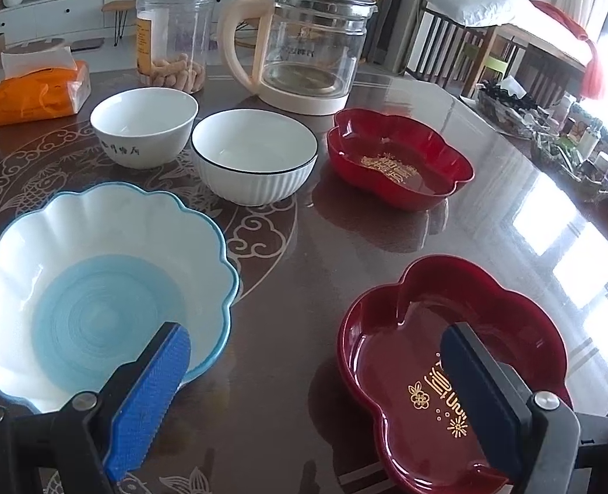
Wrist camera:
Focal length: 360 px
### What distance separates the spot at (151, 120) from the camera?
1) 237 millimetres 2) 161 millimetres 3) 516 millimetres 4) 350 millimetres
4

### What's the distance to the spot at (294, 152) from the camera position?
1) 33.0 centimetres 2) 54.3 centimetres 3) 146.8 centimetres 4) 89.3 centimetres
1

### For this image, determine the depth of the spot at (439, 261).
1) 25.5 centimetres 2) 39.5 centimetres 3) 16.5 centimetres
1

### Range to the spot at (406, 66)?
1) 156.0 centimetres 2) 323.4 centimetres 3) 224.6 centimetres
3

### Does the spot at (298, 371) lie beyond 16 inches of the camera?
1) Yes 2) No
2

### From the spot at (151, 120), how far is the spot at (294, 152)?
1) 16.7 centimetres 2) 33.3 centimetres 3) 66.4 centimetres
1

